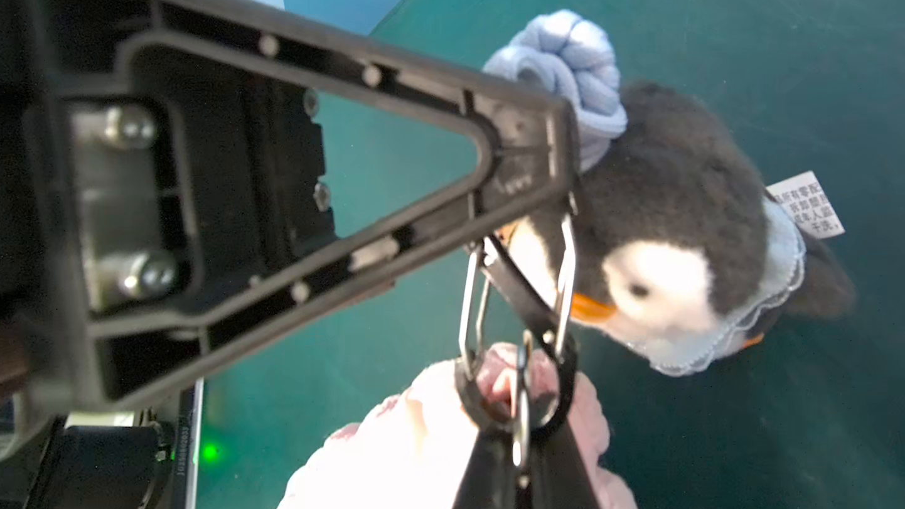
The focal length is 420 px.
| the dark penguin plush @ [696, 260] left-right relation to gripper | right |
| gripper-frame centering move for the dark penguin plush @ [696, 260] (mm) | 43 to the right, 32 up |
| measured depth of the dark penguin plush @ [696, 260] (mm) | 96 |
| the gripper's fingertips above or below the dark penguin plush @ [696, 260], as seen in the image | below |
